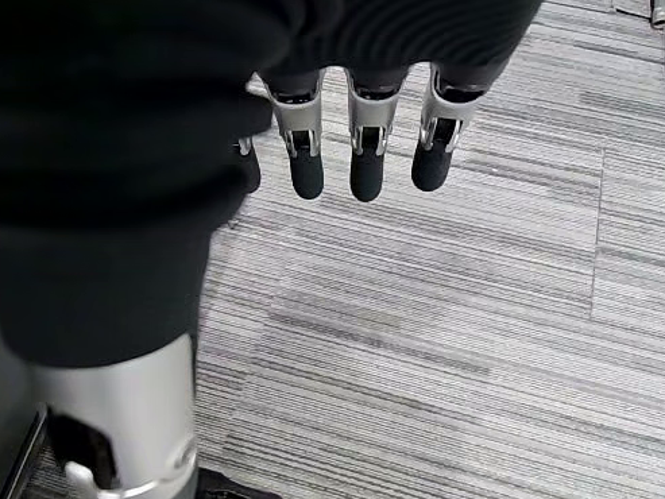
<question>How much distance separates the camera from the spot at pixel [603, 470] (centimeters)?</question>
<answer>52.7</answer>
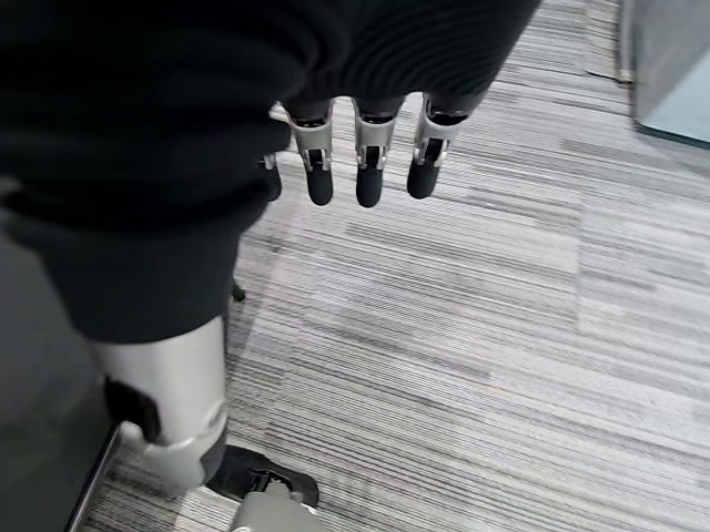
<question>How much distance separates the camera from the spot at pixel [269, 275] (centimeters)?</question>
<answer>65.9</answer>
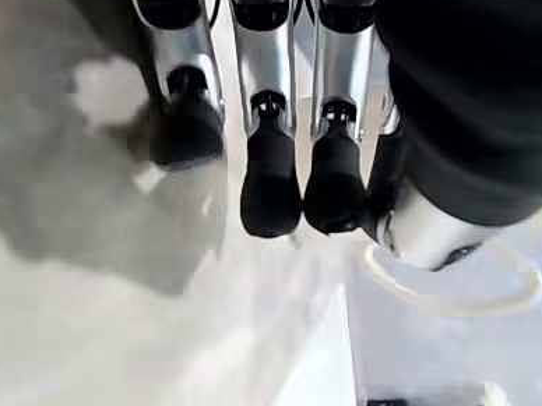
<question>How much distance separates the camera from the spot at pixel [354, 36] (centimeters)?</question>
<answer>11.4</answer>
